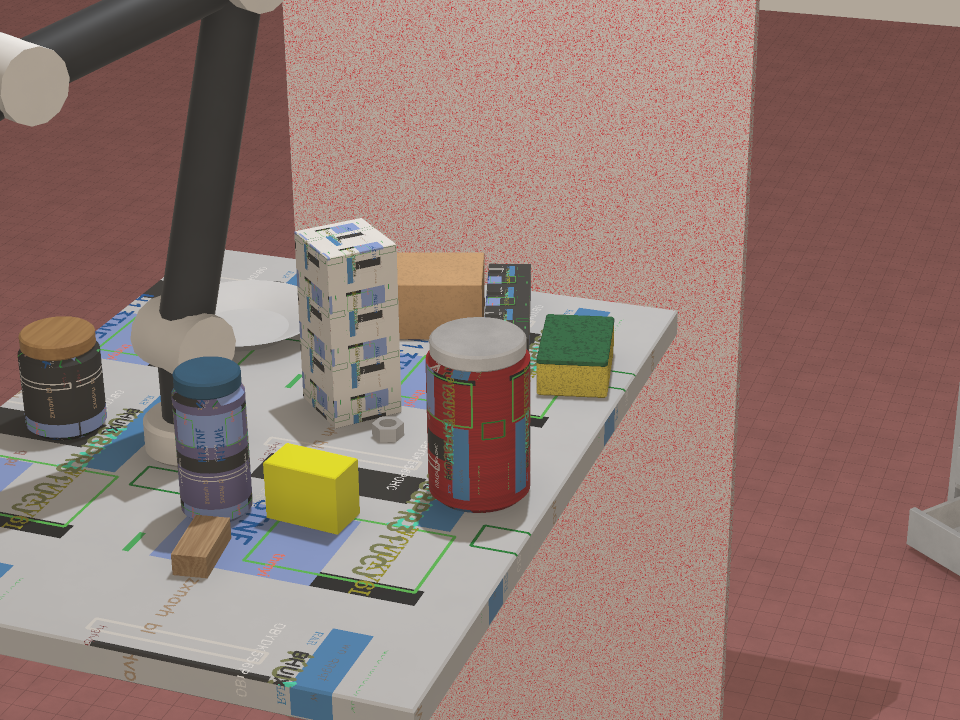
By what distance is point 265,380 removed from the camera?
1951 mm

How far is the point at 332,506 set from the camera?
5.486ft

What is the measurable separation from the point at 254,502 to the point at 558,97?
788 millimetres

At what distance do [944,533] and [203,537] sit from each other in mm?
1899

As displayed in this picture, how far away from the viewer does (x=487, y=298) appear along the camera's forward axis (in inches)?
79.75

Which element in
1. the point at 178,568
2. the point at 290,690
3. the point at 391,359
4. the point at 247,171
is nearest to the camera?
the point at 290,690

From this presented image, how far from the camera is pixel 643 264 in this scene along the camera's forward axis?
7.807ft

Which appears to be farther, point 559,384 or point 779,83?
point 779,83

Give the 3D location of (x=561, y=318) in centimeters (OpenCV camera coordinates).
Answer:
(8.1, -4.1, 198.0)

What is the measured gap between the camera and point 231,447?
167.0 cm

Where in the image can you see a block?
(311,488)

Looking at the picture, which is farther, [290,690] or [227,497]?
[227,497]

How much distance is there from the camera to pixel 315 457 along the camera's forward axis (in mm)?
1692

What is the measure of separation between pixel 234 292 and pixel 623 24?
546 millimetres

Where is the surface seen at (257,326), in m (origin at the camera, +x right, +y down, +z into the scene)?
(-0.230, -0.035, 2.056)

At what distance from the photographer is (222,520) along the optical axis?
1668 millimetres

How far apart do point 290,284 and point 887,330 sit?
7.524 ft

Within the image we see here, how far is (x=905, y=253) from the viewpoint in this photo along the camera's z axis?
177.98 inches
